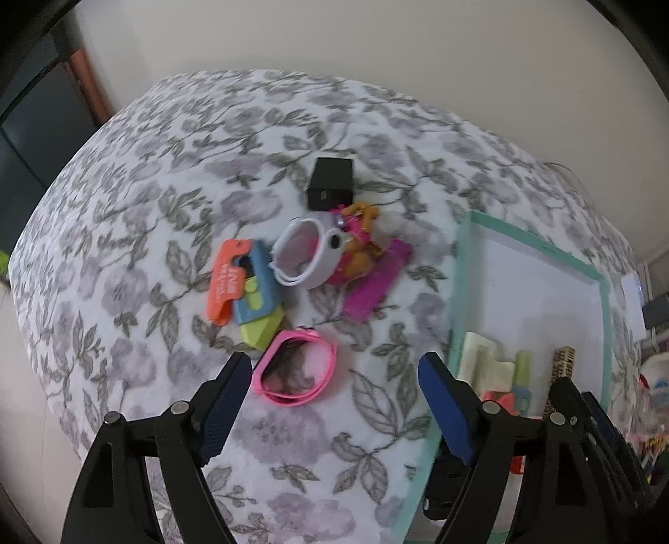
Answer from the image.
Q: How far does the camera sit from the point at (373, 480), in centimeters?
A: roughly 14.5 centimetres
Q: Find the distance between the point at (362, 486) and the camera. Report lengths in centimeters.
A: roughly 14.3 centimetres
Q: Identify whichever of the point at (251, 231) and the point at (163, 121) lies farther from the camera.
A: the point at (163, 121)
Q: From where this photo was taken, how far away is the point at (370, 342), in centimeters?
A: roughly 19.2 centimetres
Q: the camera and the point at (435, 173) less than 61 centimetres apart? Yes or no?
A: yes
Q: Quick one: depth of the point at (366, 381), in centimeters?
A: roughly 17.9 centimetres
